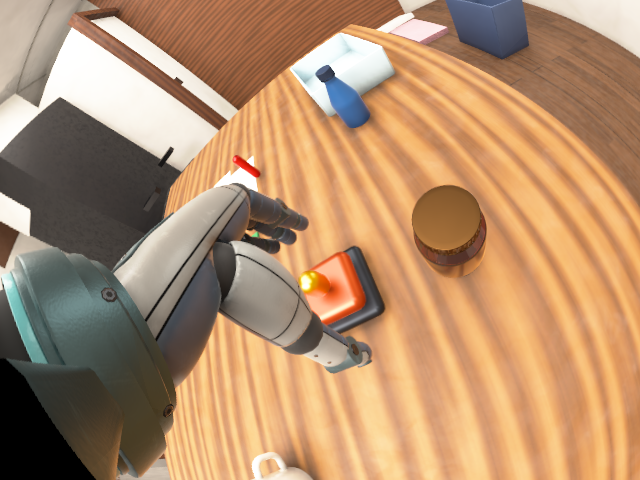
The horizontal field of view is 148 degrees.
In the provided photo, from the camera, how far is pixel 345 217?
15.91 inches

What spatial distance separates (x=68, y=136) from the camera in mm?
1013

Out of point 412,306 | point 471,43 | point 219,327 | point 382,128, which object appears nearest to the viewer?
point 412,306

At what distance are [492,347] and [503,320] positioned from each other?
33 mm

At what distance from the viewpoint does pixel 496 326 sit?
0.723 feet

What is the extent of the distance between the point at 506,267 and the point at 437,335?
0.117 metres

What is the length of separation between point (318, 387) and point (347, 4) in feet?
9.888

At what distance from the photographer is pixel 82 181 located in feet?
3.490

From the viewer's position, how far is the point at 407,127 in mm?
398

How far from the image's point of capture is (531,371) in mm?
174

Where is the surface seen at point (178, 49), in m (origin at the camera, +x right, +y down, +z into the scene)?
(-1.410, -1.898, 1.669)

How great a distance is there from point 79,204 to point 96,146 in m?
0.574

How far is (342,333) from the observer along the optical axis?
33.1cm

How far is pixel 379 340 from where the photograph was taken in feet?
0.975

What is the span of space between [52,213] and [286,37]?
257.1 cm

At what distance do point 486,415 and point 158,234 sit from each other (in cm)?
33.1

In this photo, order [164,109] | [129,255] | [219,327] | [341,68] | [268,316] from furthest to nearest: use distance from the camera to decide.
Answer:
[164,109], [341,68], [219,327], [268,316], [129,255]

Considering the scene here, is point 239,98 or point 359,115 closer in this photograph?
point 359,115

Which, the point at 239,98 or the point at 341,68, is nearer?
the point at 341,68

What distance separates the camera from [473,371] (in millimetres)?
216

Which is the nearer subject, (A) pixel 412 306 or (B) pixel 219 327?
(A) pixel 412 306

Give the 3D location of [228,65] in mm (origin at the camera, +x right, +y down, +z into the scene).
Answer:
(-947, -1807, 2006)

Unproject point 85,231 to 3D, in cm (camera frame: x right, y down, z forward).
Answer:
(-162.7, -5.9, 117.6)
